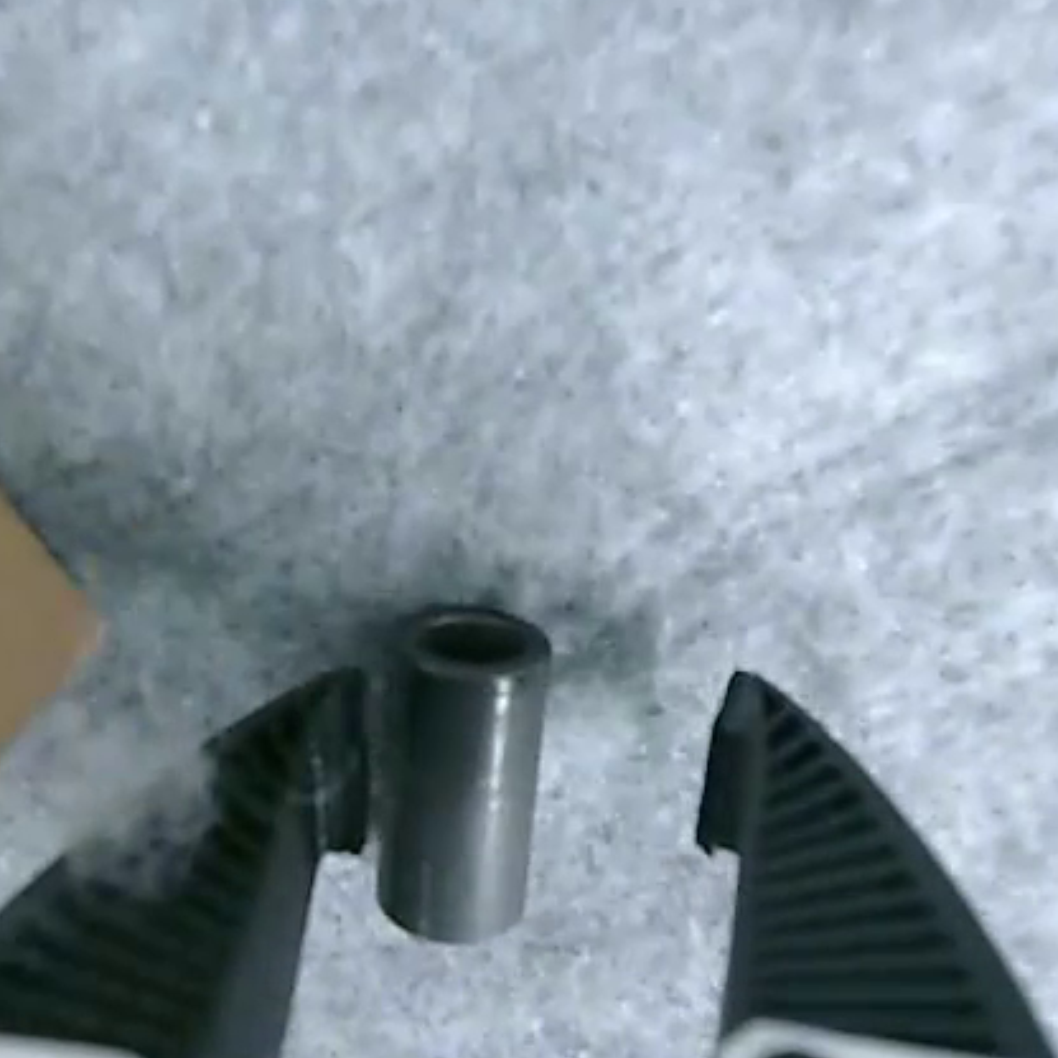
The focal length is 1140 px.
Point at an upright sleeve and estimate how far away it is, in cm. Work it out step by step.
Position in the image: (464, 771)
Opposite edges: (431, 940), (467, 609)
Size in pixels = √((467 − 431)² + (940 − 609)²) = 333 px
True size ≈ 3.7 cm
Distance from the camera = focal length × true size / size in pixels = 1140 × 3.7 / 333 = 12.7 cm
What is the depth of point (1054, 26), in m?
0.115
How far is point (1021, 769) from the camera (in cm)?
13.8
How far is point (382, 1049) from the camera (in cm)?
15.6
